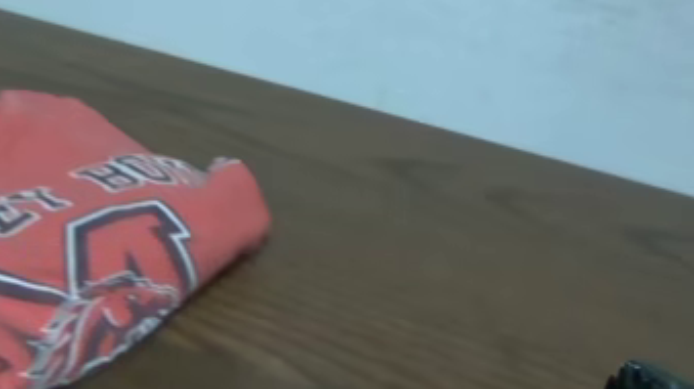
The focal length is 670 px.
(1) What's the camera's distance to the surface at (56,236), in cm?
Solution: 32.4 cm
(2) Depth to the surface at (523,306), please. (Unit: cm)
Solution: 43.1 cm
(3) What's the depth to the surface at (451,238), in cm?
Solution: 48.3 cm
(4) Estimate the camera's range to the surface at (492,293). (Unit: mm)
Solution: 435 mm
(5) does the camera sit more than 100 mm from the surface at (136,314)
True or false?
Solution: True
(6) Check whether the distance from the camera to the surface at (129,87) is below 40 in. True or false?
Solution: True
